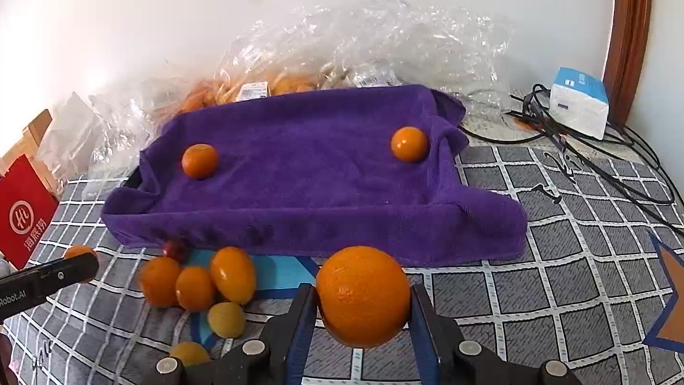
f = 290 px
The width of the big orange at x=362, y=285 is three centimetres.
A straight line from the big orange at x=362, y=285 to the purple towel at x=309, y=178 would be eighteen centimetres long.
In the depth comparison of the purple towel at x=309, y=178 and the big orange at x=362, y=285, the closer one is the big orange.
